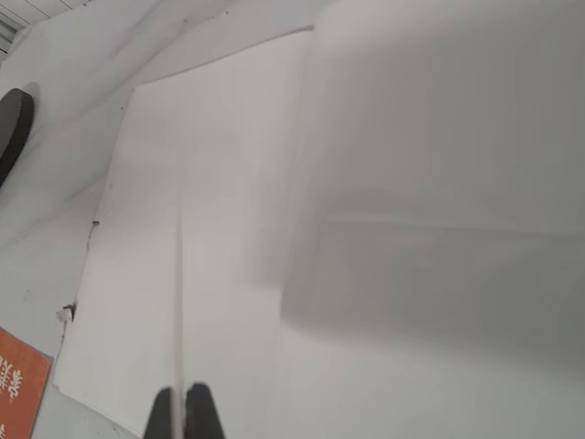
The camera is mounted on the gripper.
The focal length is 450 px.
[INFO] straight-line distance the surface at [25, 291] to the surface at [401, 173]: 35.5 cm
[INFO] sensor-to-surface at [68, 419] distance: 30.9 cm
[INFO] depth reading for the surface at [287, 194]: 25.7 cm
[INFO] farther of the surface at [101, 61] and the surface at [499, 208]: the surface at [101, 61]
[INFO] the surface at [25, 291] depth from viewpoint: 39.1 cm
